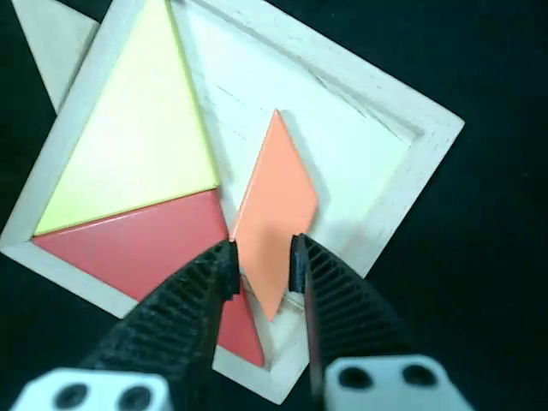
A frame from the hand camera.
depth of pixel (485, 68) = 13.6 centimeters
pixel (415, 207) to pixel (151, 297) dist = 9.7 centimeters
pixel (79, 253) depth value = 14.3 centimeters
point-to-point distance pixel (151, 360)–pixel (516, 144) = 13.7 centimeters
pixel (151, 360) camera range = 8.2 centimeters
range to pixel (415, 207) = 14.4 centimeters
